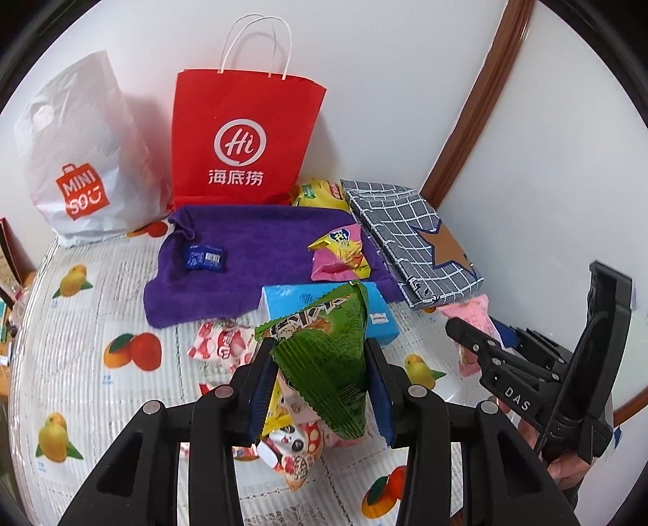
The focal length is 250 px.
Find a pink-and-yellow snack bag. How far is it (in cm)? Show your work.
Location: (342, 254)
Opposite edges: (313, 263), (362, 250)
Size in pixels = √((362 − 313)² + (263 − 250)²) = 51 px
Actual size ≈ 7.9 cm
Depth = focal length × actual size ÷ size in pixels = 250 × 7.9 ÷ 51 = 38.7 cm
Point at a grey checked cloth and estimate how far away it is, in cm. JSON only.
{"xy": [409, 239], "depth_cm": 51.8}
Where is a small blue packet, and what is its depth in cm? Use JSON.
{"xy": [204, 257], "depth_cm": 32.9}
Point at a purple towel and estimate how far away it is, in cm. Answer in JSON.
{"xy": [251, 251], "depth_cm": 39.0}
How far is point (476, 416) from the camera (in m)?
0.061
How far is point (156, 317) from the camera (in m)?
0.250
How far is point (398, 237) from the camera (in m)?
0.500
